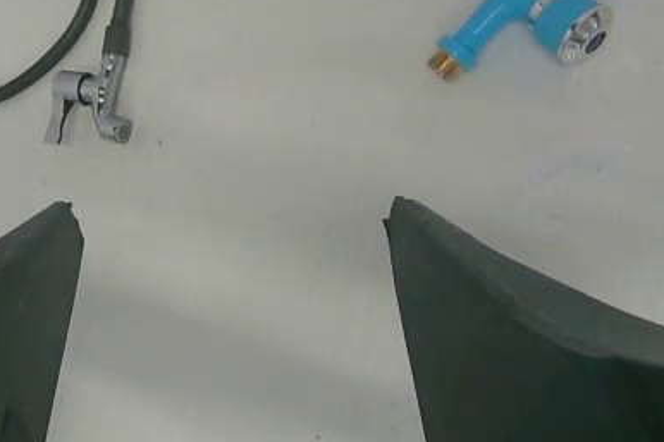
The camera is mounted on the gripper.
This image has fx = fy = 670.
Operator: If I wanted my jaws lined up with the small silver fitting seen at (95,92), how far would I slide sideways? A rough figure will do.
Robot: About 12 cm to the left, I think.
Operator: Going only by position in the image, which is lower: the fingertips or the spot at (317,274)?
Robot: In the image, the spot at (317,274) appears lower than the fingertips.
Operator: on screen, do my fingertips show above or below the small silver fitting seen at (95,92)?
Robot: The fingertips appear below the small silver fitting seen at (95,92) in the picture.
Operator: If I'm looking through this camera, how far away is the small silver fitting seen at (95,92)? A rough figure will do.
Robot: About 56 cm from the camera.
